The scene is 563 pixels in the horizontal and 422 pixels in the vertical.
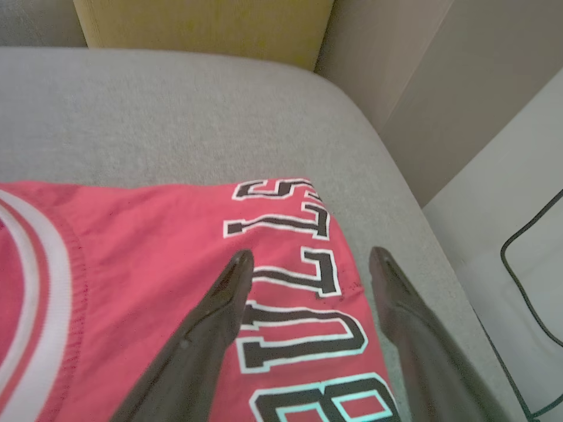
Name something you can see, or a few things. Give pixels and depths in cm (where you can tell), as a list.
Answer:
- garment (153, 275): 14.3 cm
- black cable (522, 287)

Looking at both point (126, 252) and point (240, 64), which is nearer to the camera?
point (126, 252)

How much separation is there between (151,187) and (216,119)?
95 mm

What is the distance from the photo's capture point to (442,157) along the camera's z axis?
419 mm

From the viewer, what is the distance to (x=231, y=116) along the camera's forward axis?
255 millimetres

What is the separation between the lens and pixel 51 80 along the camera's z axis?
24.2 cm

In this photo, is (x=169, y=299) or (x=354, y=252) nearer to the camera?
(x=169, y=299)

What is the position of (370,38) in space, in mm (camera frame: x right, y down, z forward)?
(103, -199, 339)

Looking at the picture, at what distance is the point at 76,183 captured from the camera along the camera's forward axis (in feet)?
0.597

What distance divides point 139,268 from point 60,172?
91 mm

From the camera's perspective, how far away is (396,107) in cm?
32.6

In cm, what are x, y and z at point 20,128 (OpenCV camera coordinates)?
(-17.1, -5.4, 20.1)

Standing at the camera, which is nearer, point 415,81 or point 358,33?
point 415,81

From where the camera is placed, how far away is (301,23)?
38.3cm

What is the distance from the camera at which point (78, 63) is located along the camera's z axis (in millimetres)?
265

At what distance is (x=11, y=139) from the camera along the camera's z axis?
19.4 centimetres

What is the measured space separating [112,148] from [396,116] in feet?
0.946

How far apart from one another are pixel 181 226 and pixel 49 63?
0.700 feet
